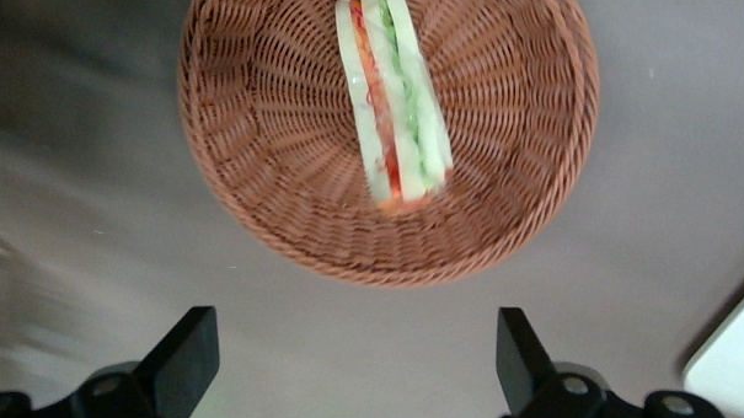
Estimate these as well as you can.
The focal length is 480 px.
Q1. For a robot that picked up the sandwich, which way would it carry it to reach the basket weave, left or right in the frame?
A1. left

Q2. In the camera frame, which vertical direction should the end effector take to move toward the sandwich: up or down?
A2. up

